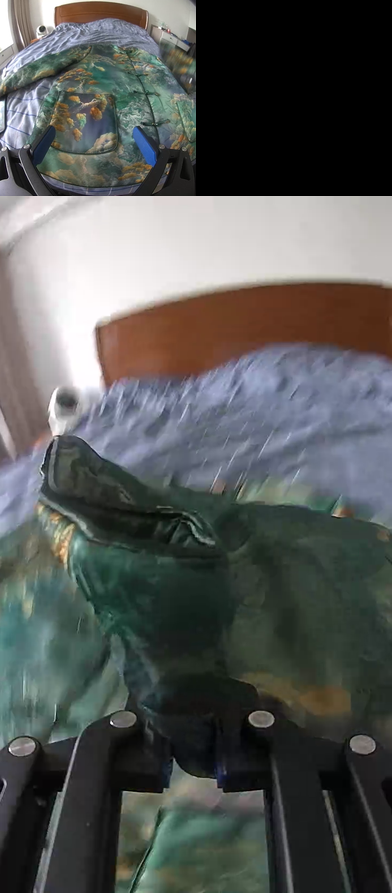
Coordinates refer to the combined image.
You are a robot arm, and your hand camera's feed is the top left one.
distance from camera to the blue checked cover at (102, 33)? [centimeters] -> 95.7cm
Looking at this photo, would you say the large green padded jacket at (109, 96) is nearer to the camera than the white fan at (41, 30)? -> yep
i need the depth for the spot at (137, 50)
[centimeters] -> 49.5cm
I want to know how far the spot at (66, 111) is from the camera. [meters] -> 0.201m
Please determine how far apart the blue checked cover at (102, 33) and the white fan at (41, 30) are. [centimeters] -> 149.9cm
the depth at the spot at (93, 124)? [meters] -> 0.185m
